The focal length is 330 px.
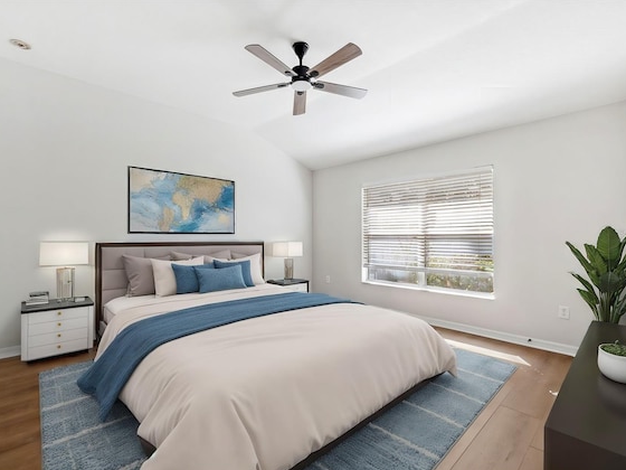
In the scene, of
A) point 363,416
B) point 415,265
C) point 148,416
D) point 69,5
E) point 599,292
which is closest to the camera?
point 148,416

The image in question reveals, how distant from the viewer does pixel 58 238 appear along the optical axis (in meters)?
3.26

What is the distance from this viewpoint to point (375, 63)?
3.07 m

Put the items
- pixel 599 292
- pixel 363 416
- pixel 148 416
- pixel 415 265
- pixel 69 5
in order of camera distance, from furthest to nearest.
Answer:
pixel 415 265, pixel 599 292, pixel 69 5, pixel 363 416, pixel 148 416

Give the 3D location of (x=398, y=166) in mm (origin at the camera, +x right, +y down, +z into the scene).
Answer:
(1214, -978, 4729)

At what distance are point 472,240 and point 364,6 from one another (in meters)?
2.85

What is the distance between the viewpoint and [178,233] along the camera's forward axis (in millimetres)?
4052

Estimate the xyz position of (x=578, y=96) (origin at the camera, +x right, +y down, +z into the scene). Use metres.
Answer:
(2.45, -1.27, 3.12)

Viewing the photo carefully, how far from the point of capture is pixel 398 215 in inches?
189

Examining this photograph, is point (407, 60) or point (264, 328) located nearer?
point (264, 328)

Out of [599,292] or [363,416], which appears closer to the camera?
[363,416]

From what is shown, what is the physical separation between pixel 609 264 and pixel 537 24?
193 cm

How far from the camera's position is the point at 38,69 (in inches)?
124

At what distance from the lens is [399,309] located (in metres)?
4.71

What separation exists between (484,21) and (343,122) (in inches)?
76.3

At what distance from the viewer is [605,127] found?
316 cm

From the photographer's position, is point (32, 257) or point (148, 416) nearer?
point (148, 416)

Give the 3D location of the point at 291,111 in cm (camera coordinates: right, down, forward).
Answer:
(-28, -158, 420)

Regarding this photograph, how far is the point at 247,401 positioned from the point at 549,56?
132 inches

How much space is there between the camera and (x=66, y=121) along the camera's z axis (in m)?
3.30

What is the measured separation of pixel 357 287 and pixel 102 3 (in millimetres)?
4436

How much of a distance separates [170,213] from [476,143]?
149 inches

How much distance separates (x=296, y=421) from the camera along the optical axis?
1.57 metres
